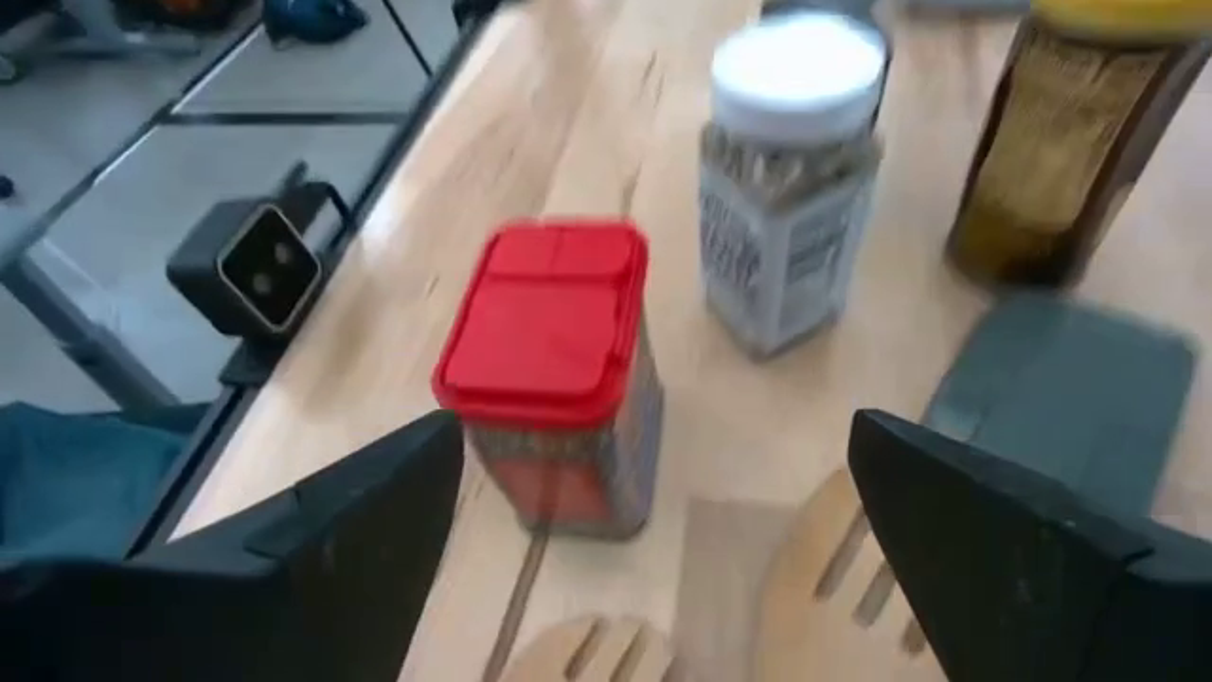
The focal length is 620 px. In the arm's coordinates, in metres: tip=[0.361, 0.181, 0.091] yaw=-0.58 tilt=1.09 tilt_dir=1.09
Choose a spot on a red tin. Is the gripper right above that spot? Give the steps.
Red tin: pixel (550, 370)
Where the gripper would land: (700, 621)
Gap right in the image ~ -0.026 m
Gap up in the image ~ 0.033 m
Image right, in the arm's axes = (cos(yaw), sin(yaw)) = (cos(-0.58), sin(-0.58)) = (0.836, -0.548)
Image up, in the arm's axes = (-sin(yaw), cos(yaw)) = (0.548, 0.836)
Move = gap right * image right + gap up * image up = -0.026 * (0.836, -0.548) + 0.033 * (0.548, 0.836) = (-0.004, 0.042) m
Goal = tip + move = (0.361, 0.181) + (-0.004, 0.042) = (0.357, 0.223) m
Length of the move = sqrt((-0.004)**2 + 0.042**2) = 0.042 m
Lined up (within 0.02 m)? 0.042 >= 0.02, so no
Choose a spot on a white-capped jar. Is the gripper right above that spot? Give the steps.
White-capped jar: pixel (792, 180)
Where the gripper would land: (700, 621)
Gap right in the image ~ 0.039 m
Gap up in the image ~ 0.087 m
Image right, in the arm's axes = (cos(yaw), sin(yaw)) = (cos(-0.58), sin(-0.58)) = (0.836, -0.548)
Image up, in the arm's axes = (-sin(yaw), cos(yaw)) = (0.548, 0.836)
Move = gap right * image right + gap up * image up = 0.039 * (0.836, -0.548) + 0.087 * (0.548, 0.836) = (0.080, 0.051) m
Goal = tip + move = (0.361, 0.181) + (0.080, 0.051) = (0.441, 0.232) m
Length of the move = sqrt(0.080**2 + 0.051**2) = 0.095 m
Lined up (within 0.02 m)? 0.095 >= 0.02, so no
